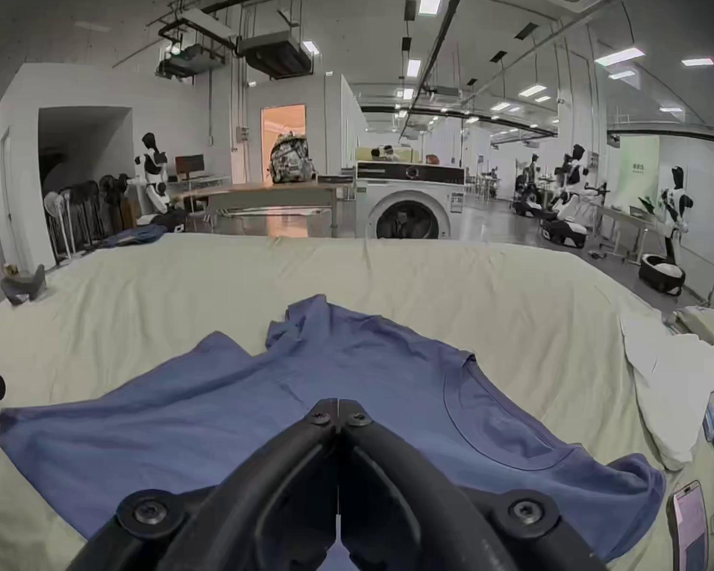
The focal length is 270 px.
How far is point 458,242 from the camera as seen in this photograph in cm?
90.5

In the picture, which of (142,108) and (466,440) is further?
(142,108)

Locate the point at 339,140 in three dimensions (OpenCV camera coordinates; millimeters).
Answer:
(-360, -3323, 5660)

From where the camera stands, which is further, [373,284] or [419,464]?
[373,284]

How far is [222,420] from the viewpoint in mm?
256

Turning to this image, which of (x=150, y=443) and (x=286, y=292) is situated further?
(x=286, y=292)

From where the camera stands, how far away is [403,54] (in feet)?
18.211

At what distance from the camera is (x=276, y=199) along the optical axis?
1.296 metres

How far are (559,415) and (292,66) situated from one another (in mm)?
6593

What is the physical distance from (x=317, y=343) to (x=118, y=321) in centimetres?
40.1

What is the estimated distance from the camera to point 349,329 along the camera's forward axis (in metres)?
0.426

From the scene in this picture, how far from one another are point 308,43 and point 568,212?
7264 millimetres

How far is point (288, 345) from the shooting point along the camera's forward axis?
369mm

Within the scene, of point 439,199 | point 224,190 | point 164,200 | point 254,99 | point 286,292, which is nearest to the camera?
point 286,292

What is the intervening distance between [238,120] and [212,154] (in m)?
0.996

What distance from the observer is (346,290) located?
552 millimetres

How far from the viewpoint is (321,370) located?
1.122 feet

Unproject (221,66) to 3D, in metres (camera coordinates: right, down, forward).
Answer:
(-2.934, -4.913, 4.220)

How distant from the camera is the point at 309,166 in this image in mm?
1350

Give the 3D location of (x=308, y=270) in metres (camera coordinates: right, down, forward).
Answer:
(-0.115, -0.037, 0.645)

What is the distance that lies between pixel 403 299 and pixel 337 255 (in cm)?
29.6

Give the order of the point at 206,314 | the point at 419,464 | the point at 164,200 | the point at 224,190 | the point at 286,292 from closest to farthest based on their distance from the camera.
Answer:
the point at 419,464 < the point at 206,314 < the point at 286,292 < the point at 224,190 < the point at 164,200

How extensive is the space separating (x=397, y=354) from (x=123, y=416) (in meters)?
0.379
